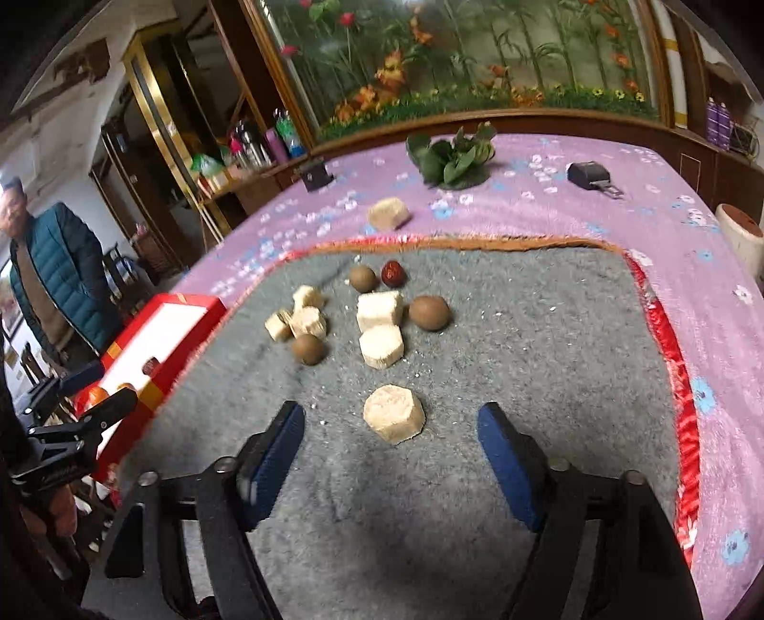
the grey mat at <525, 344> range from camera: 16.7 centimeters.
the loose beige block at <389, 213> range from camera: 31.0 centimeters.
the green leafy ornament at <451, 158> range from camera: 36.7 centimeters.
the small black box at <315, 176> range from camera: 55.8 centimeters.
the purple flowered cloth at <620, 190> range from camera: 25.2 centimeters.
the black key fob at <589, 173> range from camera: 26.7 centimeters.
